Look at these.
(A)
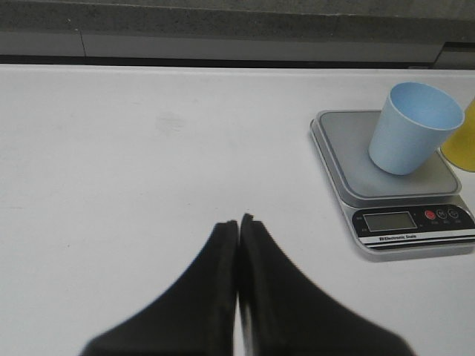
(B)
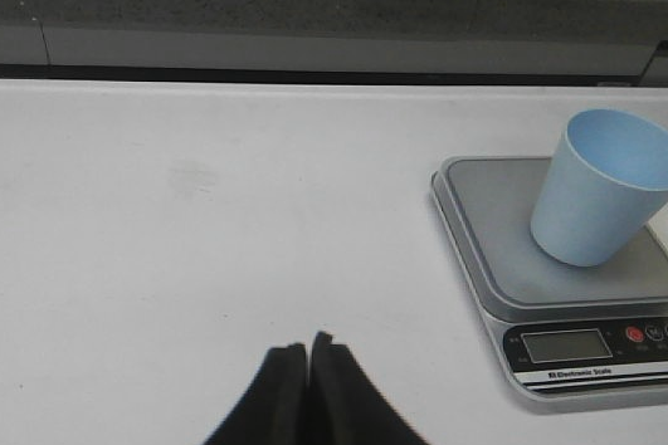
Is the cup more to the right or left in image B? right
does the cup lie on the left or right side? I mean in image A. right
